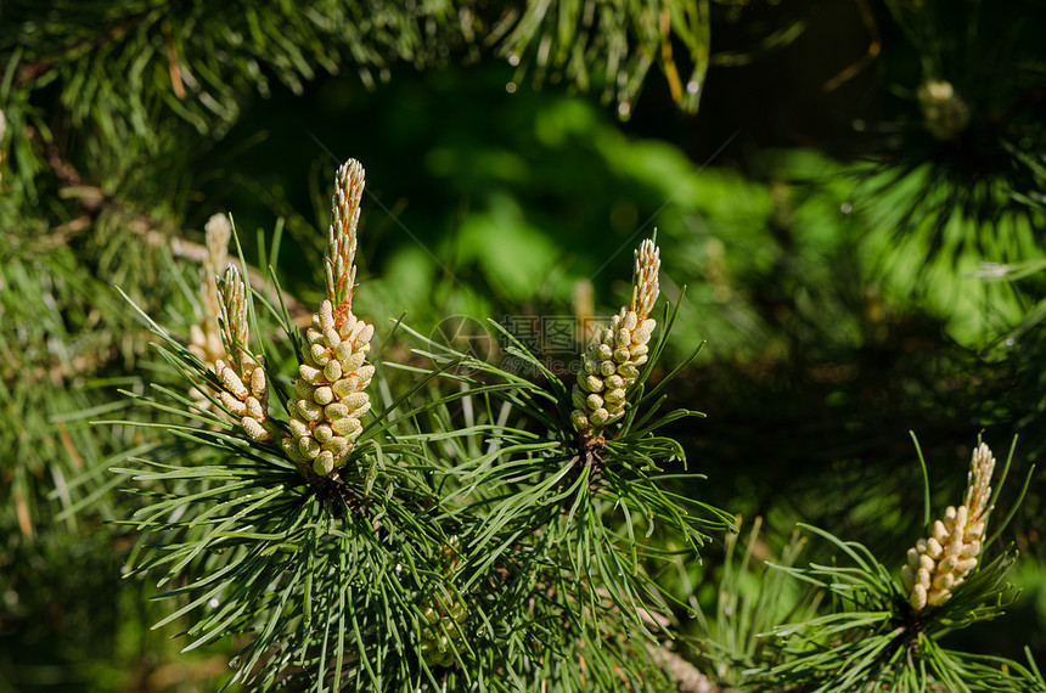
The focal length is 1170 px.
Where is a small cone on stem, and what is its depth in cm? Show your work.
Pixel: (333, 349)
Edge pixels: (319, 483), (353, 162)
Span in the image = √((353 − 319)² + (483 − 162)²) = 323 px
Actual span ≈ 9.8 cm
Depth = focal length × actual span / span in the image = 1170 × 9.8 / 323 = 35.5 cm
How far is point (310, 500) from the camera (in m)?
0.373
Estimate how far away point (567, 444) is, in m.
0.387
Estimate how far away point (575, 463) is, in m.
0.387
